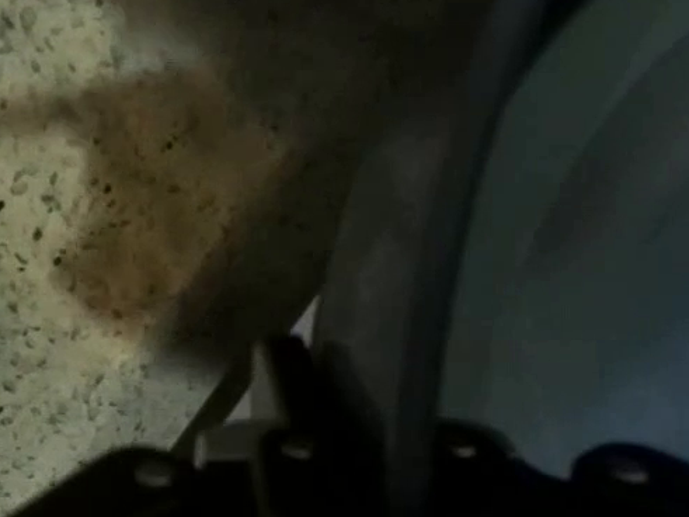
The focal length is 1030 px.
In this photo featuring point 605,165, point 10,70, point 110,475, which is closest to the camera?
point 110,475

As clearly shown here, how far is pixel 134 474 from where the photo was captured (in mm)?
115

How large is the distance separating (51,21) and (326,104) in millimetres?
101

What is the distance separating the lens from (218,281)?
31.1cm

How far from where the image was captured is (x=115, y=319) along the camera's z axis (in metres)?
0.29

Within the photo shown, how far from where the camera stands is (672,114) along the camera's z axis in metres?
0.20

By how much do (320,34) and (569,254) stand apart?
15.0 centimetres

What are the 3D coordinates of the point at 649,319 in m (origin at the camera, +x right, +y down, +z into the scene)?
(0.055, 0.012, 0.205)

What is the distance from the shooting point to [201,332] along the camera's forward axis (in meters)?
0.31

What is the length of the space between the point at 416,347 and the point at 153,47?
0.18 m

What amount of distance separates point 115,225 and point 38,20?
60mm

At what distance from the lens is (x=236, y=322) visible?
320mm

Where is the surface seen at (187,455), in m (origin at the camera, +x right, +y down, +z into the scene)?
(-0.048, 0.061, 0.313)

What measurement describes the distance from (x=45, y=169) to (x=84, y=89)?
2.4 cm

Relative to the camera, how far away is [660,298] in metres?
0.20

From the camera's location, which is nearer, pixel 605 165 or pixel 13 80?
pixel 605 165

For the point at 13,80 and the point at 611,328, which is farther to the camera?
the point at 13,80

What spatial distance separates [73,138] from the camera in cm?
26.6

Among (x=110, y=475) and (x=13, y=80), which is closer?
(x=110, y=475)

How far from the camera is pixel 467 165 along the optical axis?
0.13 meters

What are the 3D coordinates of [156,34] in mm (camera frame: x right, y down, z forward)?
(-51, -61, 279)

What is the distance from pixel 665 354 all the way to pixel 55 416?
0.517 feet

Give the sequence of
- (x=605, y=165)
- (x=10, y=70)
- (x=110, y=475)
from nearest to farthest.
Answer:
(x=110, y=475) → (x=605, y=165) → (x=10, y=70)
